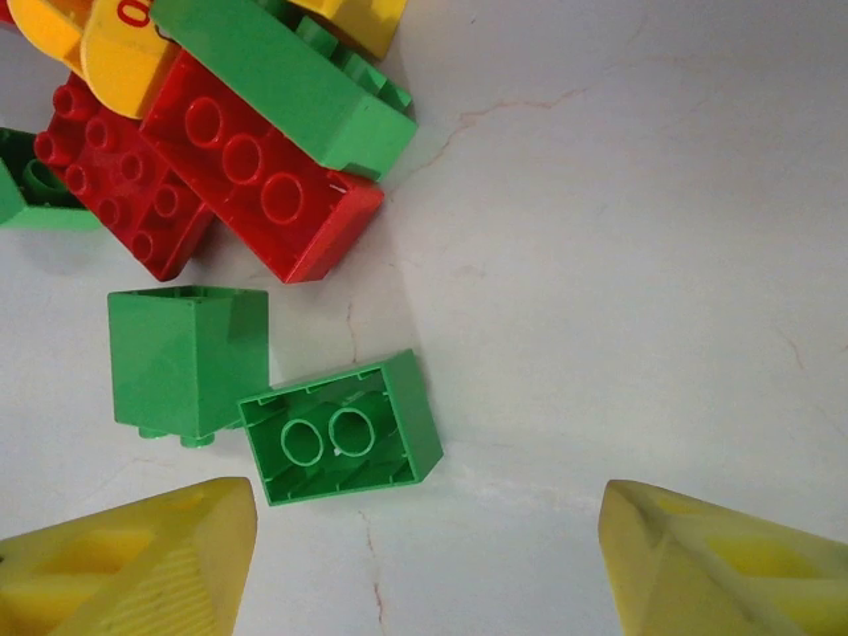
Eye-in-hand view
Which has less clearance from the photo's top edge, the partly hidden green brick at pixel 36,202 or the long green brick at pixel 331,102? the long green brick
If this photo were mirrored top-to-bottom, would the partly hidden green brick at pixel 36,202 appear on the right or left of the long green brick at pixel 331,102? left
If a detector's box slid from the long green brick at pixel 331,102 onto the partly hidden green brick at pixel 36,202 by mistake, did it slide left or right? left
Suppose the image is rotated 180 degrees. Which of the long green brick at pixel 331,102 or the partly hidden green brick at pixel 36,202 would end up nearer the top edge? the partly hidden green brick
